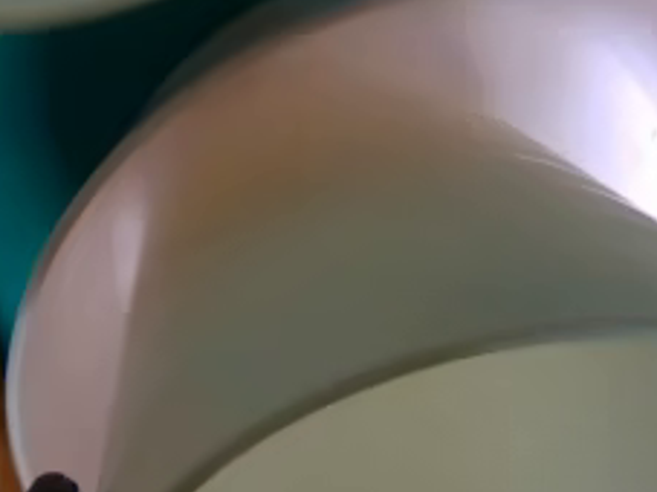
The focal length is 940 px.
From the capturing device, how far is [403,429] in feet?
0.51

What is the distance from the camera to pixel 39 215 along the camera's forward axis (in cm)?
15.3

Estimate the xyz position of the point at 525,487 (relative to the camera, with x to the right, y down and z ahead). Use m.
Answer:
(0.027, 0.035, 0.149)

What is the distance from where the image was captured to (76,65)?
0.461 ft

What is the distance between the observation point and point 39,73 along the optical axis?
14.0cm

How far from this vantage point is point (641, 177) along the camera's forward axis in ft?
0.51

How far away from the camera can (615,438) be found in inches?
5.56

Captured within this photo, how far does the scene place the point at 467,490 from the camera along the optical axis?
15.2 cm

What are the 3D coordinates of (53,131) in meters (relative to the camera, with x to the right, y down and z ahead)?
(-0.044, -0.018, 0.146)

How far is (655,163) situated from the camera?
15.3 cm

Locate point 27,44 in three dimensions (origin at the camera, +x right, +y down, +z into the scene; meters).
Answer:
(-0.046, -0.031, 0.138)

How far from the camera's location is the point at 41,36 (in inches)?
5.40
